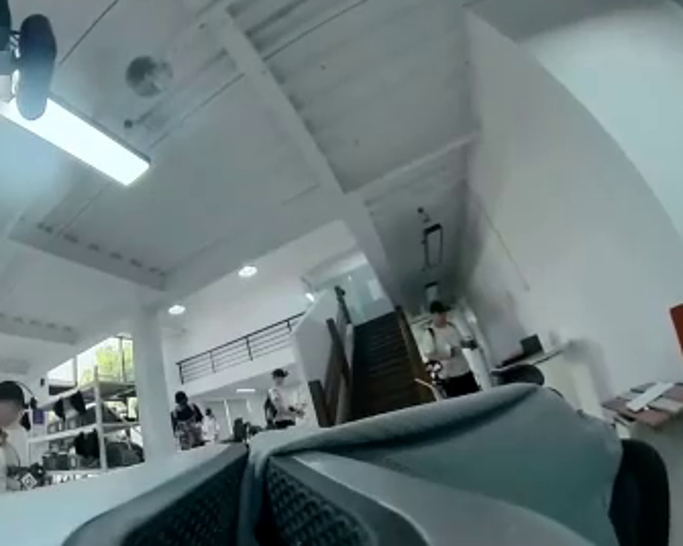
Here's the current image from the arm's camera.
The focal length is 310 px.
[request] Is the separation between the point at (274, 164) and the camera under 1 m?
[reply] No
[request] What's the camera's distance to the point at (111, 133), in m?
[reply] Approximately 1.09 m.
[request] Camera-wise, the point at (461, 225) or the point at (406, 106), which is closer?
[reply] That would be the point at (406, 106).
